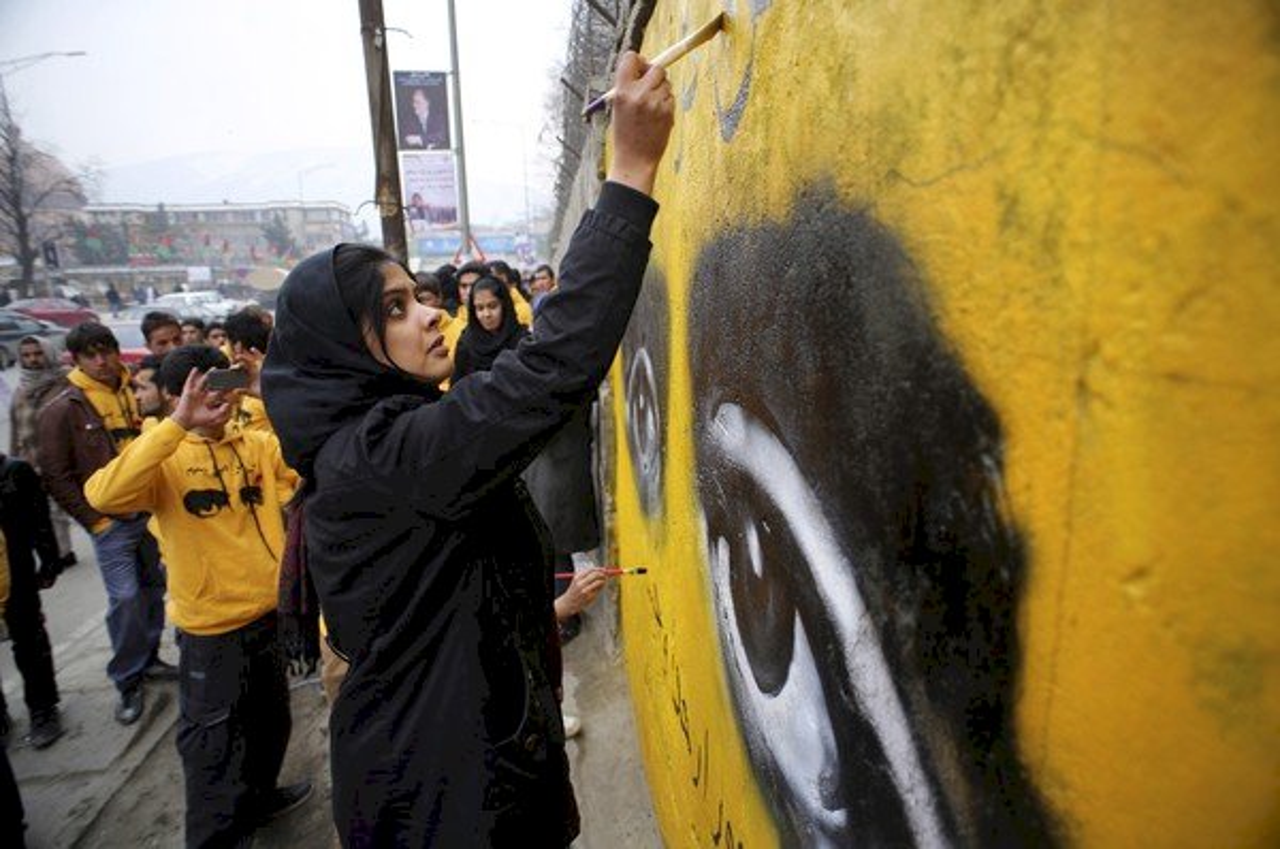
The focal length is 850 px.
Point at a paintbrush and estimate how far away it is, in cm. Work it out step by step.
Position in the image: (666, 58)
Edges: (583, 114), (724, 18)
Size in the image = √((724 − 583)² + (114 − 18)²) = 171 px
True size ≈ 25.5 cm
Depth = focal length × true size ÷ size in the image = 850 × 25.5 ÷ 171 = 126.8 cm
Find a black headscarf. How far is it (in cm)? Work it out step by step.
Position in the image: (314, 412)
Edges: (301, 668), (331, 250)
Size in the image = √((331 − 301)² + (668 − 250)²) = 419 px
True size ≈ 69.4 cm
Depth = focal length × true size ÷ size in the image = 850 × 69.4 ÷ 419 = 140.8 cm
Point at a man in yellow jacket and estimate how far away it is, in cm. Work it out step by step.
Position in the image: (114, 536)
Edges: (75, 327), (139, 715)
Size in the image = √((139 − 75)² + (715 − 327)²) = 393 px
True size ≈ 158.3 cm
Depth = focal length × true size ÷ size in the image = 850 × 158.3 ÷ 393 = 342.4 cm
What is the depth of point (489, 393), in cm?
124.4
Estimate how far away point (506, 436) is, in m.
1.230
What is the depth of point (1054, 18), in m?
0.753
